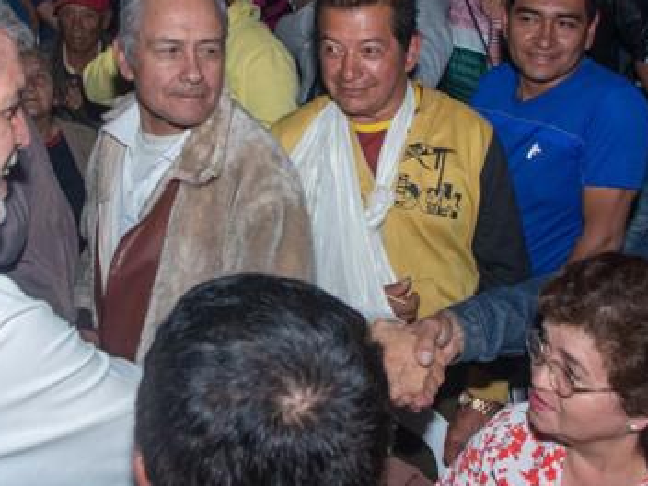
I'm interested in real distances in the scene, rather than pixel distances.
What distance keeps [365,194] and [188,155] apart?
592mm

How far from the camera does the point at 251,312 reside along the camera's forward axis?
1.24 meters

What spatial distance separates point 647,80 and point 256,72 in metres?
1.72

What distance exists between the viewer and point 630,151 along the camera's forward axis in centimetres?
306

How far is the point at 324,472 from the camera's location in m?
1.18

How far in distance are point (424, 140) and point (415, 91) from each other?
7.9 inches

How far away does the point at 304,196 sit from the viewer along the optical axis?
109 inches

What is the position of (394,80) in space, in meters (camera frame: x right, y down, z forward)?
(0.22, -0.50, 2.93)

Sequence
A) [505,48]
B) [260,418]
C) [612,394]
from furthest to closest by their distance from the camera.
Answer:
1. [505,48]
2. [612,394]
3. [260,418]

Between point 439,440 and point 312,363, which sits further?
point 439,440

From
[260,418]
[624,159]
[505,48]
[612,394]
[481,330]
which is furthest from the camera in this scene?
[505,48]

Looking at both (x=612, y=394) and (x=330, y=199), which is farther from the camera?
(x=330, y=199)

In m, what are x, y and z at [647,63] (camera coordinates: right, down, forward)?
(1.41, -0.78, 4.13)

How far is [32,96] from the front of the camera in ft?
10.5

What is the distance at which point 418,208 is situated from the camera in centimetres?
287

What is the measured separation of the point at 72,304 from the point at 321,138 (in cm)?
92

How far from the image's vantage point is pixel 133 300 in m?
2.68

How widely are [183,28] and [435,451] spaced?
4.73ft

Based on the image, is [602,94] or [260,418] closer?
[260,418]

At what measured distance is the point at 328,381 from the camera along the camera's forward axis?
1.21 metres

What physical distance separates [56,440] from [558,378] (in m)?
0.98

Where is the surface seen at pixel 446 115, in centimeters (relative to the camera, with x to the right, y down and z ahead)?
(38, -39, 293)

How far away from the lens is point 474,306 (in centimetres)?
263
